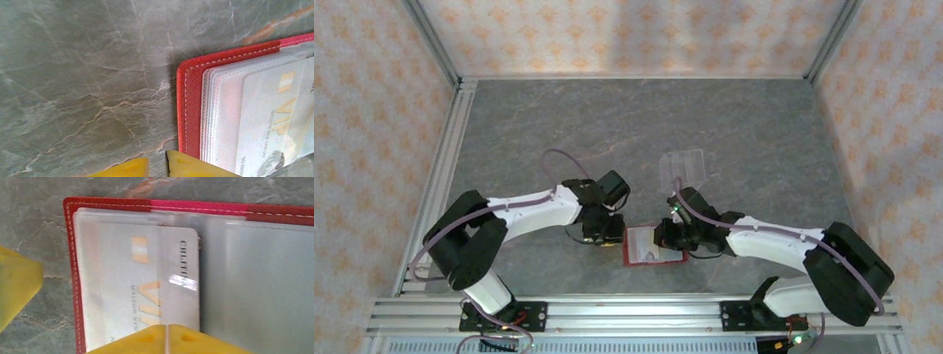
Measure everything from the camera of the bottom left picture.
Determine the vertical component, in the gripper camera image, of the pale credit card near (144,280)'s offset from the gripper's pointing line.
up by 0.004 metres

Tell me the sideways distance I'd have to cover to line up with the pale credit card near (144,280).
left by 0.010 metres

would 0.05 metres of forward travel leave the gripper short of the pale credit card near (144,280)
Write 1 for yes and 0 for no.
0

